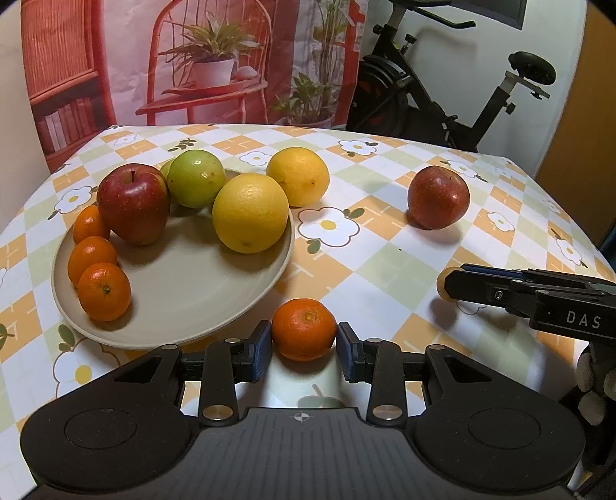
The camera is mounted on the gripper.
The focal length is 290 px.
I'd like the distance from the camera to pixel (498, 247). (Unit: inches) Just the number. 10
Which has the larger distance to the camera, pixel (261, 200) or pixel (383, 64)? pixel (383, 64)
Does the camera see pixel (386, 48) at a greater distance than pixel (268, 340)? yes
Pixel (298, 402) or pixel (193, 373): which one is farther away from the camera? pixel (298, 402)
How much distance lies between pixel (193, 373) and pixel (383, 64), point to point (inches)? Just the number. 55
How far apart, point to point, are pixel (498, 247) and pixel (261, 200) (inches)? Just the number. 10
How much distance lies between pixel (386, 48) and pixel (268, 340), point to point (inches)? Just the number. 55
